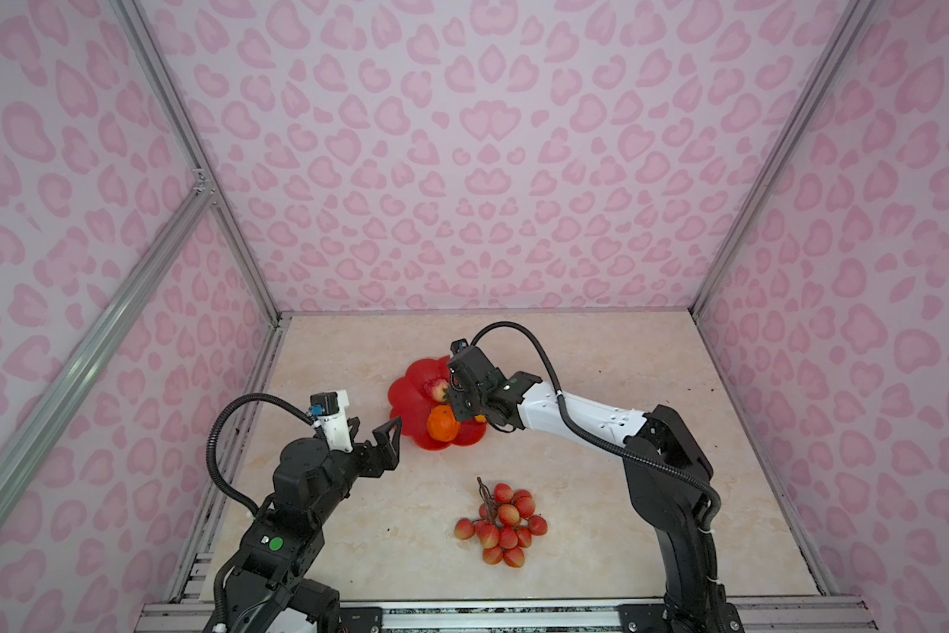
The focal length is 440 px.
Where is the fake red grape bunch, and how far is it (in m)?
(506, 524), 0.813 m
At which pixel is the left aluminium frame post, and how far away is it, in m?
(204, 174), 0.922 m
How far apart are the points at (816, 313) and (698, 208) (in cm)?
34.3
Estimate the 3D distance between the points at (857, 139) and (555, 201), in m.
0.533
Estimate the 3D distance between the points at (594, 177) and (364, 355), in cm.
69.2
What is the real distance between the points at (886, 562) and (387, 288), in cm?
114.9
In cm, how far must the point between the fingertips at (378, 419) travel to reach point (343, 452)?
11.2
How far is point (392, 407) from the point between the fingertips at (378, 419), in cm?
24.3
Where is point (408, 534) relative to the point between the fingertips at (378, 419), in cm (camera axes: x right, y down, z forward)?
3.7, 23.8, 10.6
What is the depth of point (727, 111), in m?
0.875
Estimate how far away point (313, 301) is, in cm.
124.2
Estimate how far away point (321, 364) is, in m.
1.127
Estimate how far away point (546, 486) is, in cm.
91.8
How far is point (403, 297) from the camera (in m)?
1.232
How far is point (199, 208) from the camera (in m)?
0.882
